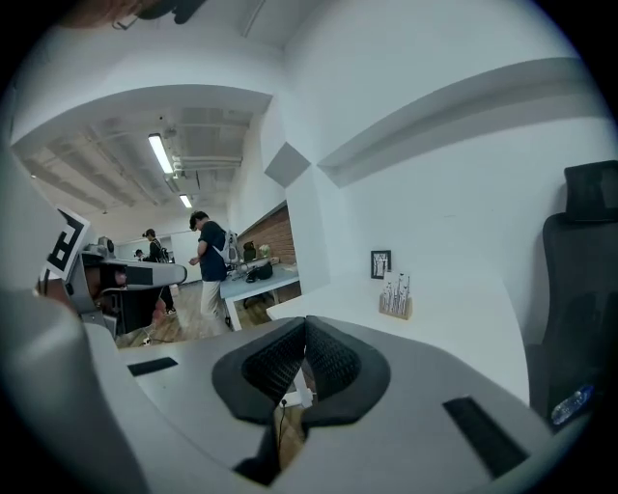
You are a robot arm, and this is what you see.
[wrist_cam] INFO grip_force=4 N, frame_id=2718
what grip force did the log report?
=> The log reported a grip force of 4 N.
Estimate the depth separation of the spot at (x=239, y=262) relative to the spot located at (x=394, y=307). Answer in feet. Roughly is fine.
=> around 4 ft
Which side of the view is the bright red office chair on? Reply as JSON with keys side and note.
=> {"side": "right", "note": "the office chair is black, not red"}
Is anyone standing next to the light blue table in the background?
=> Yes, someone in a dark t-shirt is standing beside it.
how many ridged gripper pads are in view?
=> two pads
